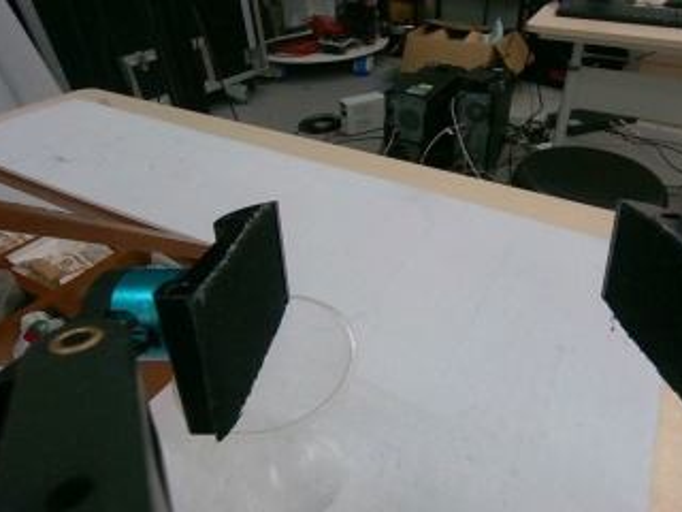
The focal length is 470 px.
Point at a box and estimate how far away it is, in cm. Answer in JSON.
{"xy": [444, 43], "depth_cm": 257.9}
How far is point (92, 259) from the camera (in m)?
0.301
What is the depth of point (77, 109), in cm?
63.5
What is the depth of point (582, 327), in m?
0.322
